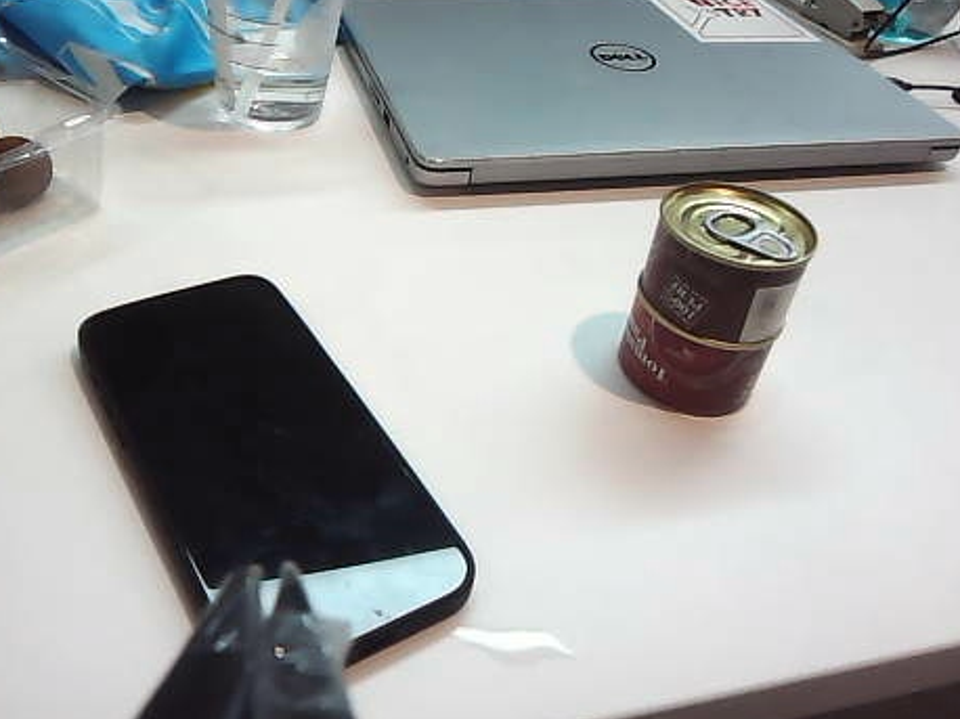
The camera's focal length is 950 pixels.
The real-world width of the black phone is close to 8.4 cm.
